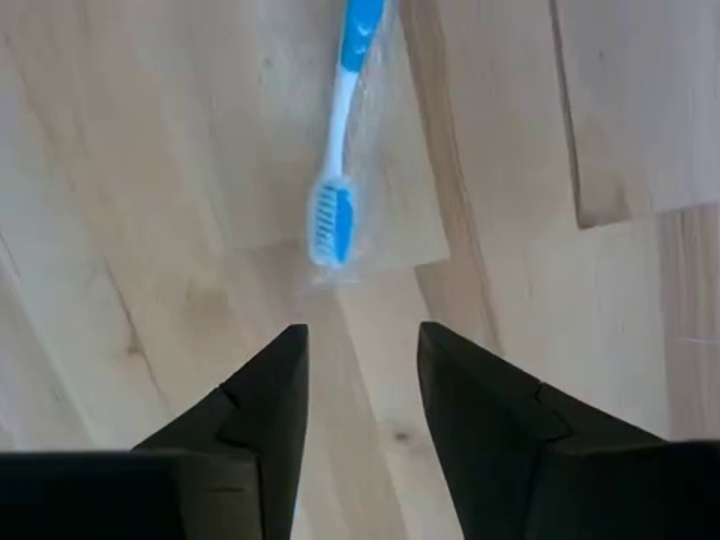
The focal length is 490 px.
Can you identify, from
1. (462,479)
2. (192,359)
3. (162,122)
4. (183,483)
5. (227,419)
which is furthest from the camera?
(192,359)

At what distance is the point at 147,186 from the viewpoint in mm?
176

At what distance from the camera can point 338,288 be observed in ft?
0.607

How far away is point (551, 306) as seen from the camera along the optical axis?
7.17 inches

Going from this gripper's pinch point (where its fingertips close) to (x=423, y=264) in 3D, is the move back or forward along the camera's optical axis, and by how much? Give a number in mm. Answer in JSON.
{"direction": "forward", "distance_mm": 70}

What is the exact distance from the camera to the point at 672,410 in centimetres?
19.3

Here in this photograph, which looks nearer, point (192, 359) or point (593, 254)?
point (593, 254)

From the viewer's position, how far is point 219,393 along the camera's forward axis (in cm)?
7.1

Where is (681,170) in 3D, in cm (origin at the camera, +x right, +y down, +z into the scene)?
(10.3, -3.2, 16.3)

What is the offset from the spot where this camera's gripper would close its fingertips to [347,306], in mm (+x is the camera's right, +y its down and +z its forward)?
(-8, -4, 78)

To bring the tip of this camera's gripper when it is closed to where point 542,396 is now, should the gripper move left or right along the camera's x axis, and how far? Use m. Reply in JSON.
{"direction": "right", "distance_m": 0.024}

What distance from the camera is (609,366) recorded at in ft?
0.619

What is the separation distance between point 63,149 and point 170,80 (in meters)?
0.051

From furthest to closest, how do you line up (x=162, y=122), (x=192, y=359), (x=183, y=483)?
(x=192, y=359) > (x=162, y=122) > (x=183, y=483)

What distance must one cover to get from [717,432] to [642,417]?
28 mm

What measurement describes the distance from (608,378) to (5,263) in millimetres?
245

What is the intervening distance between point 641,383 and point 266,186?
0.517ft

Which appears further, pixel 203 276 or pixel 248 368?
pixel 203 276

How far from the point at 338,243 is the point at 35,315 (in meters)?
0.137

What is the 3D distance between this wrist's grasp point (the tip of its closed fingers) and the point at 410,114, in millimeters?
87

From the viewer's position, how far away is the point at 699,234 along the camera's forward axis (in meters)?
0.170

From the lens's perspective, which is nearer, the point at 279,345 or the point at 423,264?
the point at 279,345

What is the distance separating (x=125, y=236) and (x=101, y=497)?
169 millimetres

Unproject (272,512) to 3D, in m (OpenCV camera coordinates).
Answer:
(-0.012, 0.032, 0.063)

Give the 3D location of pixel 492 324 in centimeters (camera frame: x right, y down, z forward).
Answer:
(4.9, 2.0, 18.6)

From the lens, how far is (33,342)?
0.204 metres

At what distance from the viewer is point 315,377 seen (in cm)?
19.9
